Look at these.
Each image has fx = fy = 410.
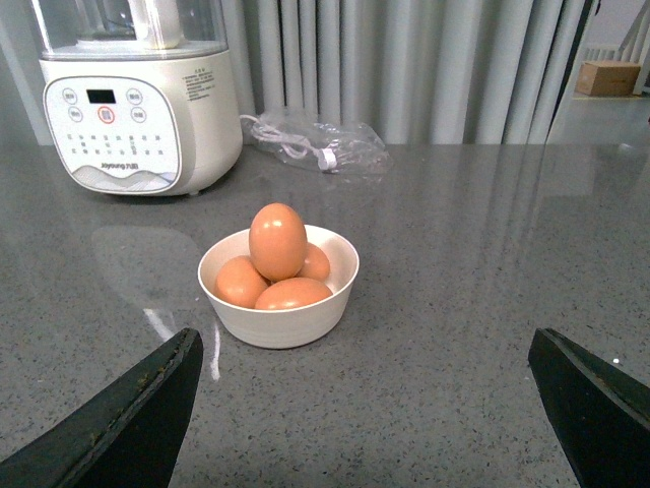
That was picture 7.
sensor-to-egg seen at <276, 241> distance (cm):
28
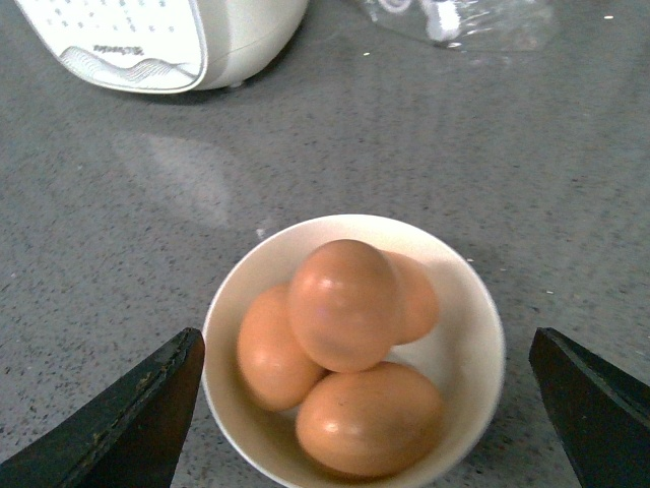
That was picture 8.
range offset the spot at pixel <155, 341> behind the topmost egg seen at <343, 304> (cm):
8
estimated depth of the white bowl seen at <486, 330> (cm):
16
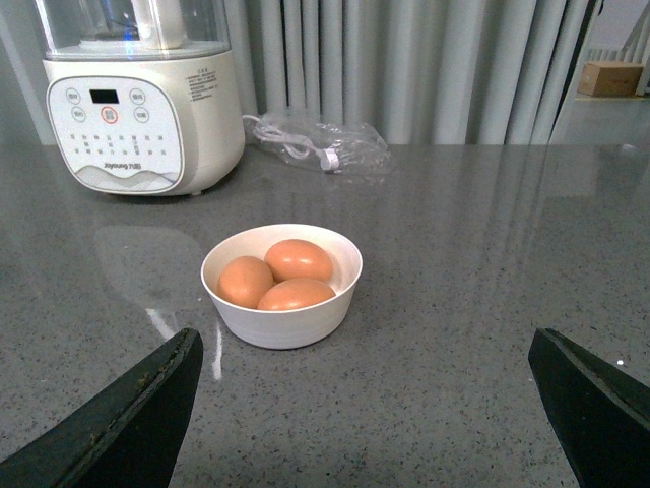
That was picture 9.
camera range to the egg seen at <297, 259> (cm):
32
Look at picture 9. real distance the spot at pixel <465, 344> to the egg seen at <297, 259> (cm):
14
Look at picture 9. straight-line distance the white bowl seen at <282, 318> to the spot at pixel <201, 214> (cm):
27
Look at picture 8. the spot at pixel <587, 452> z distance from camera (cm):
8
